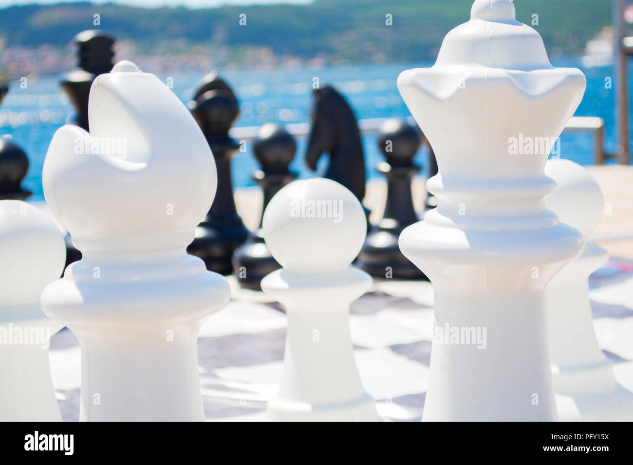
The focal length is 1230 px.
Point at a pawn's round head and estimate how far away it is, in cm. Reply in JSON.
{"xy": [314, 225], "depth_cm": 160.6}
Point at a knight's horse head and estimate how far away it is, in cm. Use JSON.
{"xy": [337, 140], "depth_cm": 247.1}
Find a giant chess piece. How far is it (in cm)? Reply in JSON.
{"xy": [135, 248], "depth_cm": 139.6}
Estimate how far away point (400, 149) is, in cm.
239.1
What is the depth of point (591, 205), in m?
1.676
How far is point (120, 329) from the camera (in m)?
1.397
